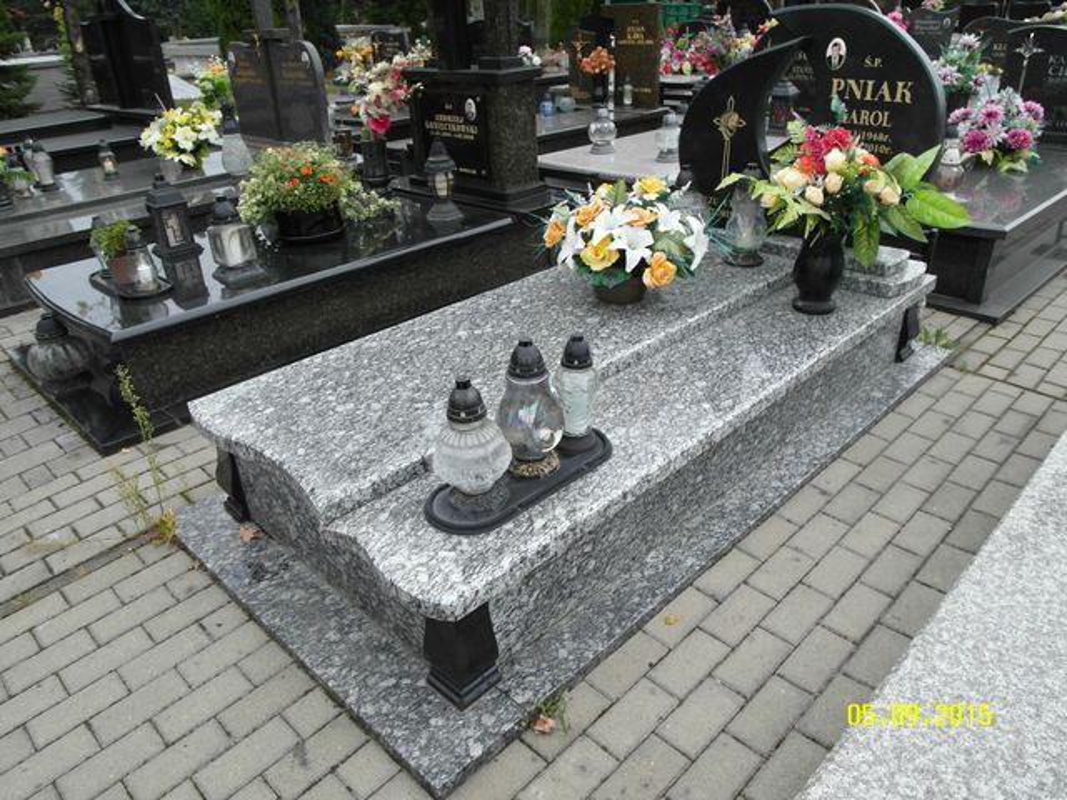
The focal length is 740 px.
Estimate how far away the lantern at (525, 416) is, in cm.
168.8
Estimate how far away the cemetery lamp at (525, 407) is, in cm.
168.8
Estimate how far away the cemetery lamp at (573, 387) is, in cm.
181.0
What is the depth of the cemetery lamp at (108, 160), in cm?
460.3
